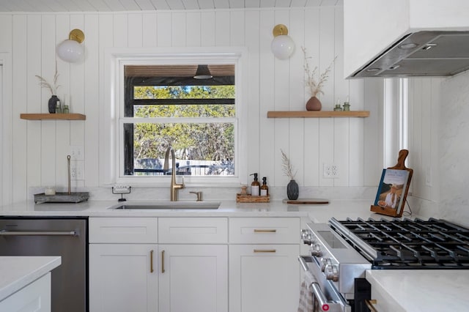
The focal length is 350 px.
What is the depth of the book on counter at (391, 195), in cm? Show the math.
Edges: (398, 169), (385, 215)
Actual size ~ 28.6 cm
Size in pixels = sqrt((398 - 385)**2 + (215 - 169)**2) = 48 px
Depth = focal length * actual size / size in pixels = 350 * 28.6 / 48 = 208.5 cm
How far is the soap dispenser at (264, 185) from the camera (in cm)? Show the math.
Edges: (264, 176), (264, 196)
Actual size ~ 15.5 cm
Size in pixels = 196 - 176 = 20 px
Depth = focal length * actual size / size in pixels = 350 * 15.5 / 20 = 271.2 cm
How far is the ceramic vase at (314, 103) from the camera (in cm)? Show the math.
Edges: (305, 105), (321, 105)
Actual size ~ 12.5 cm
Size in pixels = 321 - 305 = 16 px
Depth = focal length * actual size / size in pixels = 350 * 12.5 / 16 = 273.4 cm
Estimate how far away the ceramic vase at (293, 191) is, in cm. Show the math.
Edges: (292, 179), (292, 200)
Actual size ~ 16.1 cm
Size in pixels = 200 - 179 = 21 px
Depth = focal length * actual size / size in pixels = 350 * 16.1 / 21 = 268.3 cm
